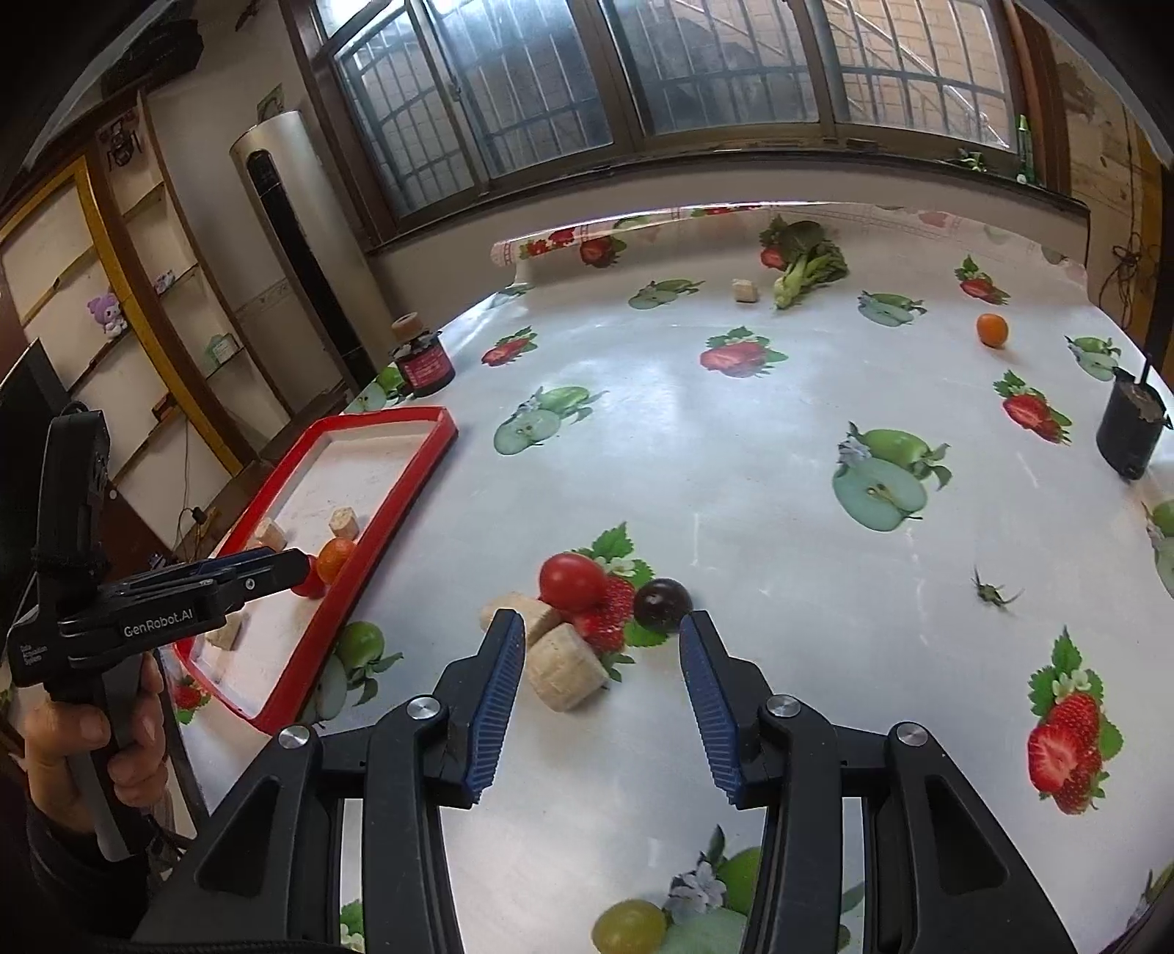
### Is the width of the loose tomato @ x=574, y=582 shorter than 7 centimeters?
yes

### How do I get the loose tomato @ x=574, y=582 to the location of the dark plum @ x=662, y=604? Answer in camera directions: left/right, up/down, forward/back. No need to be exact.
right by 4 centimeters, down by 1 centimeter and back by 2 centimeters

